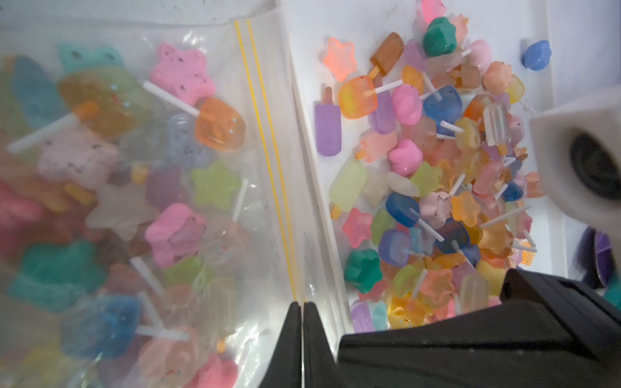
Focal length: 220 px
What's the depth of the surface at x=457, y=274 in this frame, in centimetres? 14.1cm
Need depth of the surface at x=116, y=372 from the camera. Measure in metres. 0.081m
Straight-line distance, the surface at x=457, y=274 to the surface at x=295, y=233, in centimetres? 11.0cm
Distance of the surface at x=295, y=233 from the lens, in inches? 4.9in
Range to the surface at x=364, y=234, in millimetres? 132mm
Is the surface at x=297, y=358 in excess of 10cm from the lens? No
